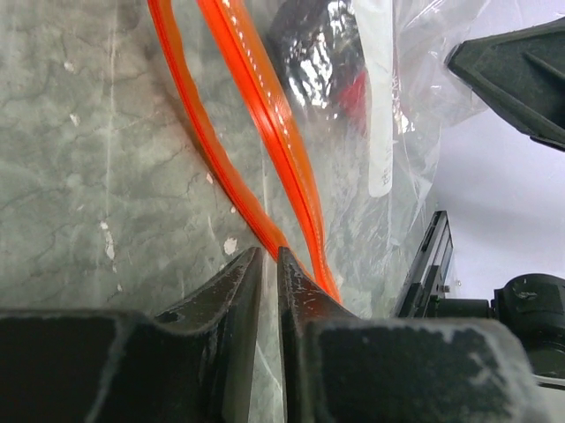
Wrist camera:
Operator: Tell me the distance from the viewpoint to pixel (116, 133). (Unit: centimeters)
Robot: 10.5 centimeters.
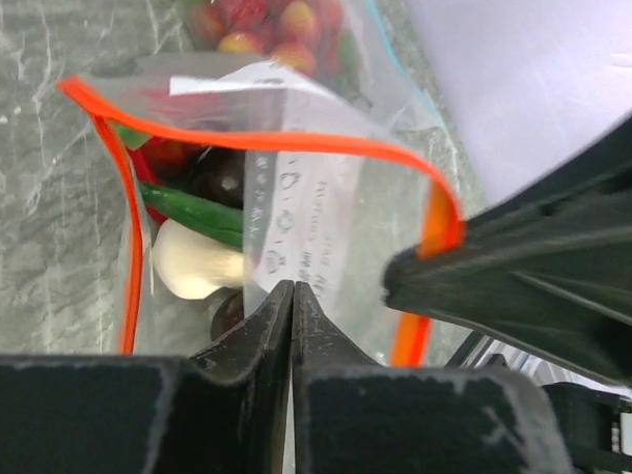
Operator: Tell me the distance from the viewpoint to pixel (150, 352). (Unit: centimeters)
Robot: 27.0 centimeters.
